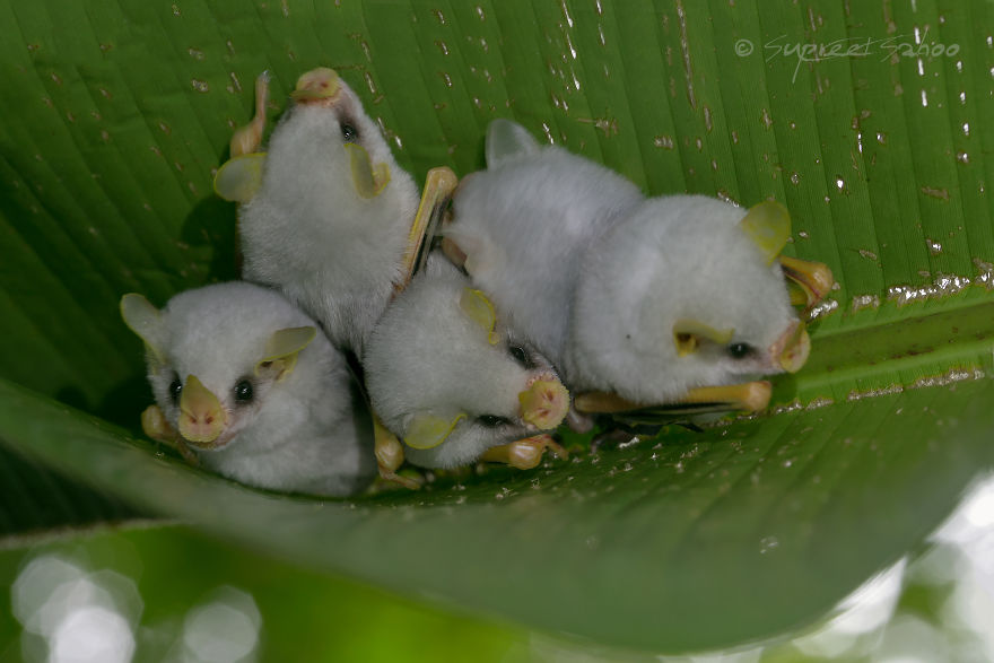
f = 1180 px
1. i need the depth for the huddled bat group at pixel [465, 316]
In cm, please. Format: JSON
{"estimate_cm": 15.8}
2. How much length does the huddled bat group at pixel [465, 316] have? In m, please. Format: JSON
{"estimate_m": 0.095}
